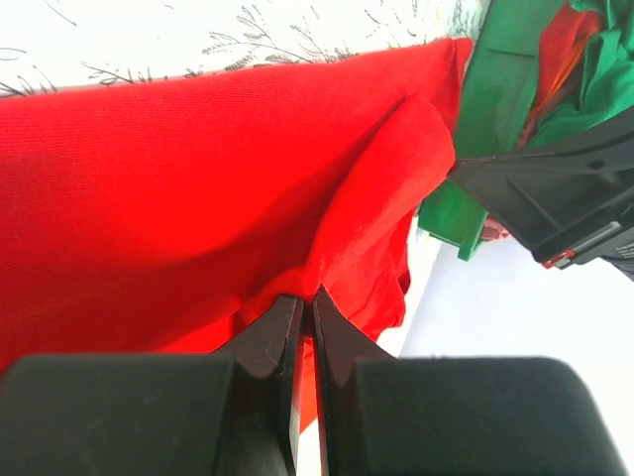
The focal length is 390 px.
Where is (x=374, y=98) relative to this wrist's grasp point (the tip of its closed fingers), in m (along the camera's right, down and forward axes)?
(0.035, -0.090, 0.046)

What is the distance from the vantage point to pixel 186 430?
0.03m

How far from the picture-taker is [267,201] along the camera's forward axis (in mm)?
151

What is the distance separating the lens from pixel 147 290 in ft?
0.38

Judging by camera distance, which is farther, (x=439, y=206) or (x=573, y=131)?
(x=439, y=206)

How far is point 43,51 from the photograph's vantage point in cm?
7.8

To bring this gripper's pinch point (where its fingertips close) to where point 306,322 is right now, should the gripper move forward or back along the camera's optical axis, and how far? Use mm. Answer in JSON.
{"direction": "back", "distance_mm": 23}

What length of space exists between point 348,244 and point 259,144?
0.06 metres

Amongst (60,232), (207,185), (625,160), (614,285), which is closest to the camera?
(60,232)

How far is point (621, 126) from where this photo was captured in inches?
9.25

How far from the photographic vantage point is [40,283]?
0.09 meters

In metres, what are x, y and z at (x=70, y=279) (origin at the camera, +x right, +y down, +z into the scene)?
(-0.059, 0.009, 0.095)

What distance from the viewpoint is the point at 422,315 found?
0.66 metres

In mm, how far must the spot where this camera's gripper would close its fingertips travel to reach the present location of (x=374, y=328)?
221

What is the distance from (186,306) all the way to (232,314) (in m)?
0.03

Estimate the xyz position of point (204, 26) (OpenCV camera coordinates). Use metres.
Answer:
(-0.029, -0.060, 0.108)

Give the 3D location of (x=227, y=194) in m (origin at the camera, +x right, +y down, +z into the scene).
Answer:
(-0.028, -0.016, 0.131)

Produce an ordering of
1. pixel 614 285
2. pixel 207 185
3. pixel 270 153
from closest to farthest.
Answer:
1. pixel 207 185
2. pixel 270 153
3. pixel 614 285

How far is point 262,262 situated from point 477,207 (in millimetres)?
261

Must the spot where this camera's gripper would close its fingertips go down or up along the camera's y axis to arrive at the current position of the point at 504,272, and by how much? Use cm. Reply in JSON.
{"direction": "down", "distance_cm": 2.8}

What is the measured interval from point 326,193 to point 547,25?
0.26m

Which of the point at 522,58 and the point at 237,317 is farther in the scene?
the point at 522,58

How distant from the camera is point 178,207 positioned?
115mm

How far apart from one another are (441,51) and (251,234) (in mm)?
198

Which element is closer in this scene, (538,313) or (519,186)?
(519,186)

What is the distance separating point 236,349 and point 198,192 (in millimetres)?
56

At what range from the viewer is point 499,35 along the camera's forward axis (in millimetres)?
331
